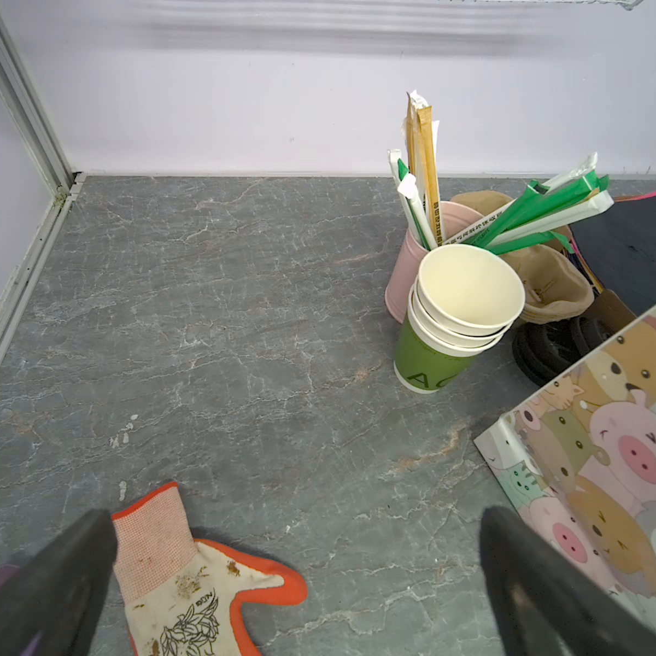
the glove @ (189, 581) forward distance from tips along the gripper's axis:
11.4cm
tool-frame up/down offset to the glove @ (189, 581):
down by 21.9cm
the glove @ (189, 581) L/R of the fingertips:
left
